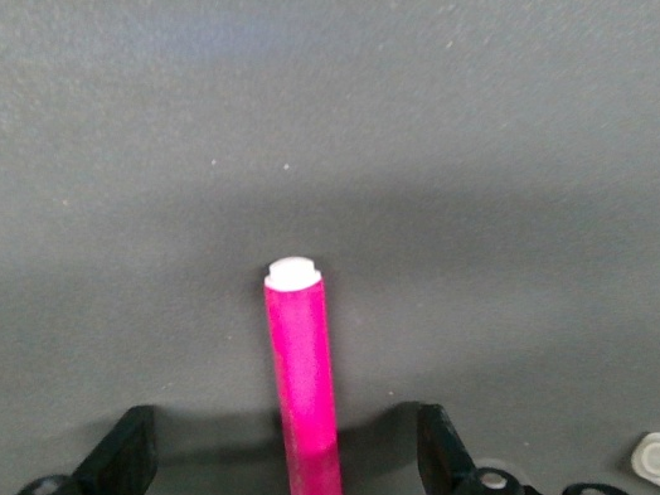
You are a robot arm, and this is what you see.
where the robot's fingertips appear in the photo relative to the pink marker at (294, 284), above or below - Below.
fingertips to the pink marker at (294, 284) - 65 mm.
